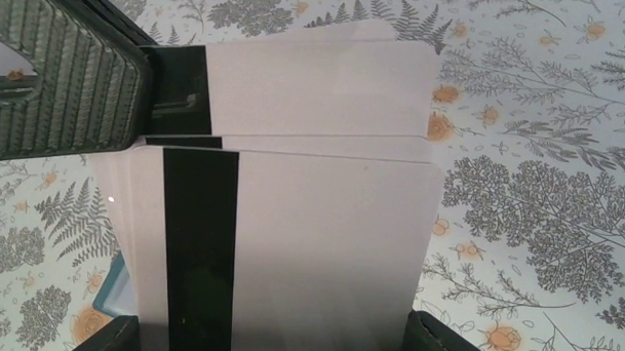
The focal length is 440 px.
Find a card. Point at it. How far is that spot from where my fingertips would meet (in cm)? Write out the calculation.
Where the fingertips would meet: pixel (276, 337), depth: about 9.5 cm
Card: pixel (282, 237), depth: about 8.1 cm
Forward = object depth - fingertip depth = 8.1 - 9.5 = -1.4 cm
Right of the fingertips: about 0.1 cm
Down from the fingertips: about -2.3 cm
Straight-line distance = sqrt(forward^2 + right^2 + down^2) = sqrt((-1.4)^2 + 0.1^2 + (-2.3)^2) = 2.7 cm
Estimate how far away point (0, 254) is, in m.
0.476
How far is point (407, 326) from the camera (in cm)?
9.0
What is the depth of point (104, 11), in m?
0.069
